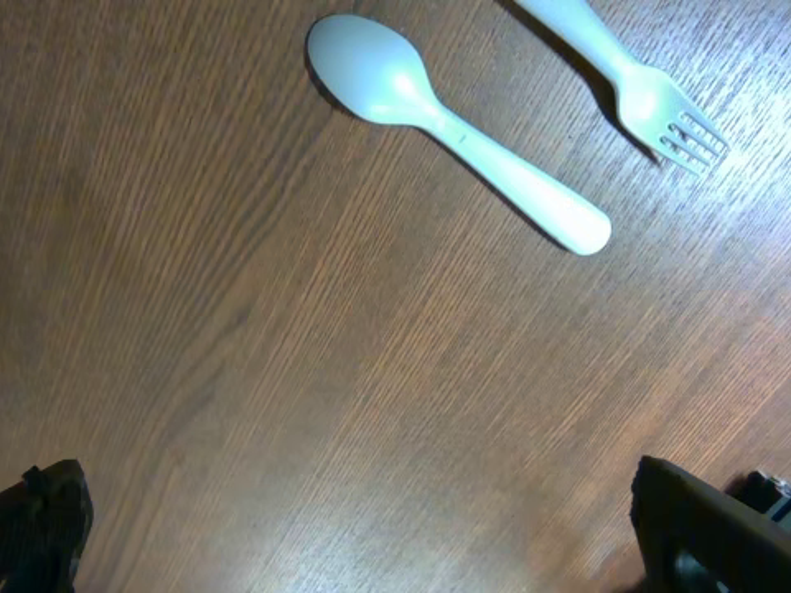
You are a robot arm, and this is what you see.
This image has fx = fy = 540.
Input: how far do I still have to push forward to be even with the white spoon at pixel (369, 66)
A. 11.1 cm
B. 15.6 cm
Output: B
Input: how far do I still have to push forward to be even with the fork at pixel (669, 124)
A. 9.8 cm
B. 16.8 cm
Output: B
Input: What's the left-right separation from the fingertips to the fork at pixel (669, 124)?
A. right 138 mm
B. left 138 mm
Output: A
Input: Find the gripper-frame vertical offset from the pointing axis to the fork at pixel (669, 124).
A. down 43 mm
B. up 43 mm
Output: B
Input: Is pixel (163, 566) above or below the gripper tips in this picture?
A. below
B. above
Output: A
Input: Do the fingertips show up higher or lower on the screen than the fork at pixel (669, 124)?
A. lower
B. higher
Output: A
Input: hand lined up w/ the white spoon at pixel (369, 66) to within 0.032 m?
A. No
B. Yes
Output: A
